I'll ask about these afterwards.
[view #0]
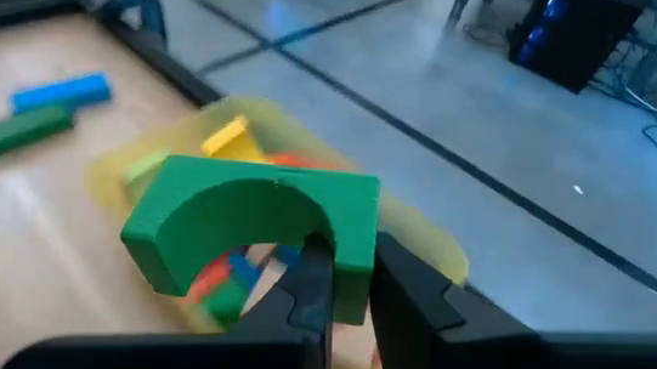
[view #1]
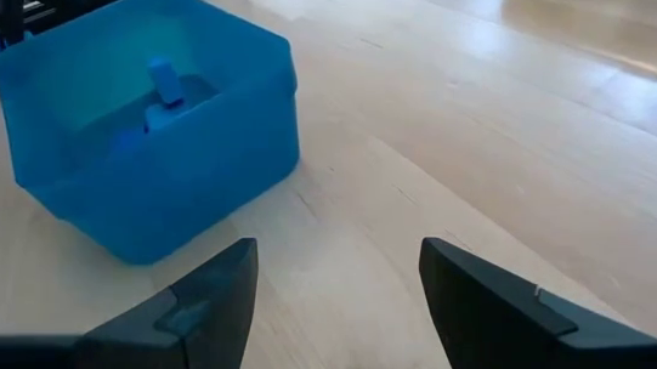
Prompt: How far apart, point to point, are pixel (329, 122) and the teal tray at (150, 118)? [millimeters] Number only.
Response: 122

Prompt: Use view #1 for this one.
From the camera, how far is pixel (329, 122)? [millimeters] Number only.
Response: 250

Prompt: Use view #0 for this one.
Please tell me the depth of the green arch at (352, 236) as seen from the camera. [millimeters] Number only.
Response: 90

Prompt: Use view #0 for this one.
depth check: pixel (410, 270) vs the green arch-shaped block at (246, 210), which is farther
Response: green arch-shaped block at (246, 210)

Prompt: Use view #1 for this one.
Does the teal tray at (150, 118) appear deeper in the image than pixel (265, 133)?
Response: yes

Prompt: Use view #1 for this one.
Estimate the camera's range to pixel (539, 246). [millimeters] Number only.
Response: 164

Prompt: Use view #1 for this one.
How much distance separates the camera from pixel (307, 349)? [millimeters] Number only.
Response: 150

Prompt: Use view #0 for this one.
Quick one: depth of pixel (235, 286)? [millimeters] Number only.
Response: 208

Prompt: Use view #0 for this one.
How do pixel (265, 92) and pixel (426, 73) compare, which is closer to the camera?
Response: pixel (265, 92)

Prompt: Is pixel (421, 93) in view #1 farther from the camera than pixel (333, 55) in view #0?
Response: no

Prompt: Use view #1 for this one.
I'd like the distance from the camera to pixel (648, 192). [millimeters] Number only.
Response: 172

